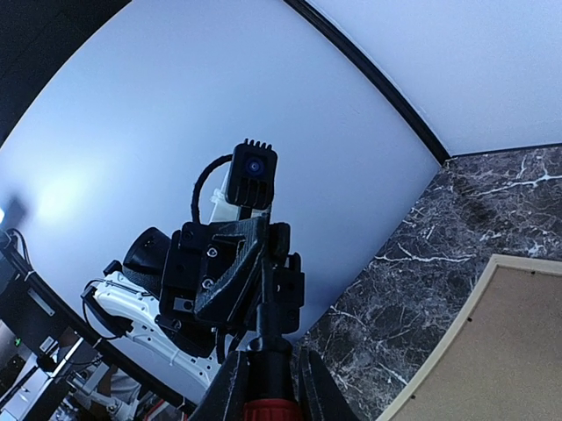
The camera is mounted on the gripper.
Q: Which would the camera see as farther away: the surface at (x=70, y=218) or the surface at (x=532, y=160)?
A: surface at (x=70, y=218)
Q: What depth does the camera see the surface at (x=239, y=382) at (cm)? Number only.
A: 6.9
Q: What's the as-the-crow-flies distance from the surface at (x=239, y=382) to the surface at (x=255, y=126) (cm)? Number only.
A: 66.8
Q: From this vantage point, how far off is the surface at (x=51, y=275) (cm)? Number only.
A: 61.0
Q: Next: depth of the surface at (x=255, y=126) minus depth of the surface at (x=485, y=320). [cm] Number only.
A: 37.8
